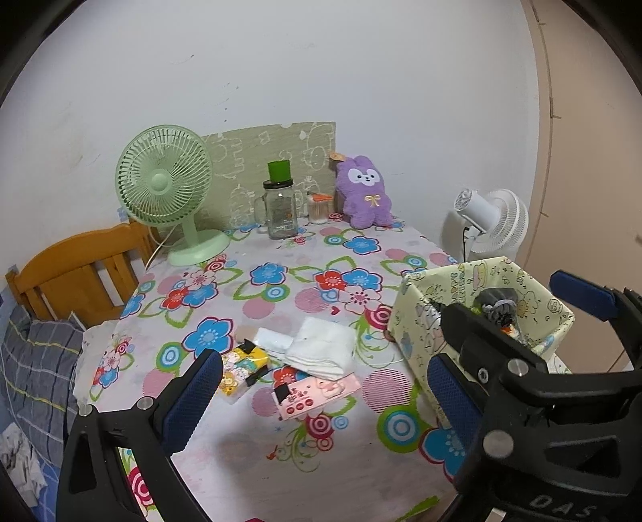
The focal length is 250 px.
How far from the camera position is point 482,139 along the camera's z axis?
70.9 centimetres

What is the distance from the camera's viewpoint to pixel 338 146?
2.095 ft

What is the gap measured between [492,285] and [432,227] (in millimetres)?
627

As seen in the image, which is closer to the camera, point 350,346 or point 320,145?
point 350,346

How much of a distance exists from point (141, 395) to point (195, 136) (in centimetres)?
44.7

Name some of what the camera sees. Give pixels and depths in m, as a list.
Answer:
- yellow packet (240, 367): 0.258 m
- pink packet (313, 396): 0.243 m
- folded white cloth (321, 347): 0.263 m
- purple plush (363, 193): 0.607 m

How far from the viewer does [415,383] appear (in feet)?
0.84

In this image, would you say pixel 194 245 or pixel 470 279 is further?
pixel 194 245

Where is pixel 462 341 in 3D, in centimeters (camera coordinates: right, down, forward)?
(5.5, 2.4, 8.5)

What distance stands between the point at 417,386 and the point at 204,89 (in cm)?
77.9

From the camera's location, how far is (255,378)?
0.870 feet

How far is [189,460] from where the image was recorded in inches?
6.97

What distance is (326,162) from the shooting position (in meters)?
0.66

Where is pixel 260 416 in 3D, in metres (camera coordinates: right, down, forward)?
(-0.068, 0.146, 0.232)

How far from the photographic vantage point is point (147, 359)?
0.937 ft

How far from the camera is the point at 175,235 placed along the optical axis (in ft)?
2.08

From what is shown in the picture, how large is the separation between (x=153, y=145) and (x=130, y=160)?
5.9 cm

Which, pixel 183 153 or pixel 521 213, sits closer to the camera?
pixel 183 153
